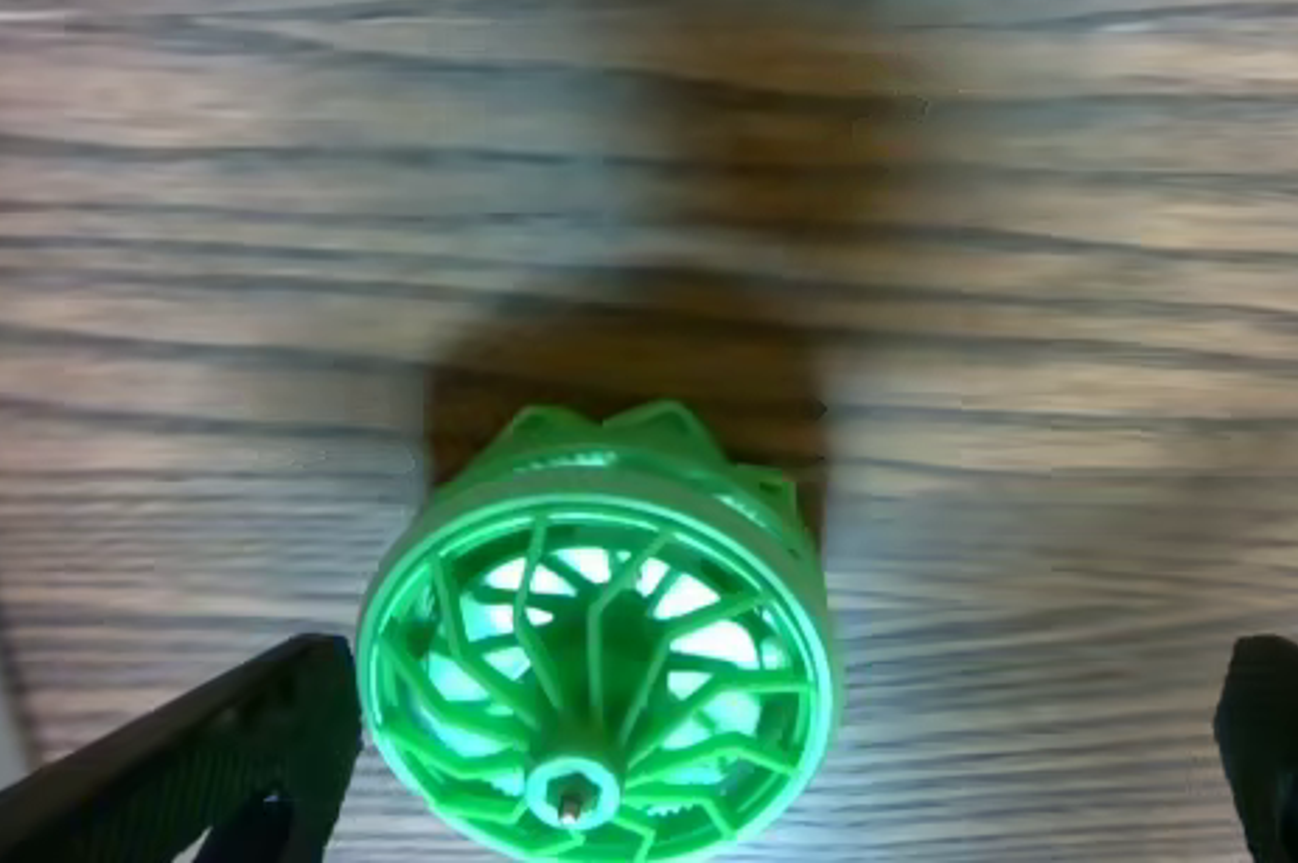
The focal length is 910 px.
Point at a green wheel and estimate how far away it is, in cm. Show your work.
Pixel: (604, 676)
Edges: (359, 640), (830, 628)
Size in the image = √((830 - 359)² + (640 - 628)²) = 471 px
Actual size ≈ 4.7 cm
Distance from the camera = focal length · actual size / size in the image = 910 · 4.7 / 471 = 9.1 cm
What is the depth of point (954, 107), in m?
0.099
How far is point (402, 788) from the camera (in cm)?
12.9
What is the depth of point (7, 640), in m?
0.118
